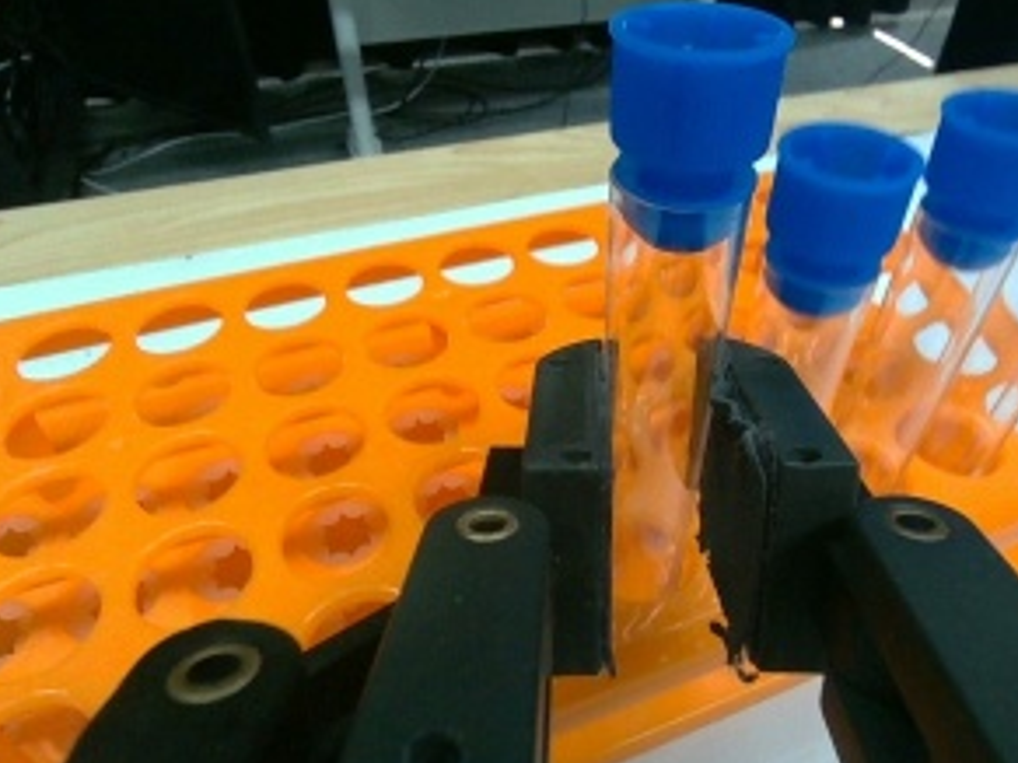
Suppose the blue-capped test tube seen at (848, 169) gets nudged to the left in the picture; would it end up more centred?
yes

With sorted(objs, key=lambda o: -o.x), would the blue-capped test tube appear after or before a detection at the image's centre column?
before

